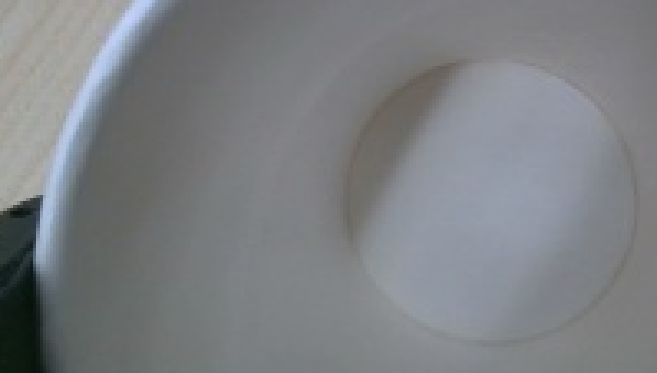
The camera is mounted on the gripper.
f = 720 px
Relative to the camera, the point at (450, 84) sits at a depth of 12.3 centimeters.
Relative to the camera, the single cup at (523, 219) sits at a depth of 12.6 centimeters.
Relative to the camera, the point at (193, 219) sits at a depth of 8.5 centimeters.
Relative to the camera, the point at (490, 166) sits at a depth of 12.5 centimeters.
